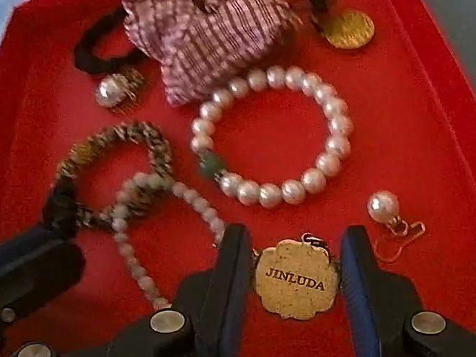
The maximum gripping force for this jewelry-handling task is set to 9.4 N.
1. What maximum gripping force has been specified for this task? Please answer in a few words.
9.4 N
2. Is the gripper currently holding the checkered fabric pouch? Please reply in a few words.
No, it is not.
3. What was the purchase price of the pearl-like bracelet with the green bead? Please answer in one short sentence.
The price cannot be determined from the photo.
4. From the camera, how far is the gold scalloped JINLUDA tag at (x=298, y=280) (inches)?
About 4.4 inches
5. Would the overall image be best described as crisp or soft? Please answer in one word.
Soft
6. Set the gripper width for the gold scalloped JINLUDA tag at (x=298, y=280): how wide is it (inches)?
About 0.9 inches
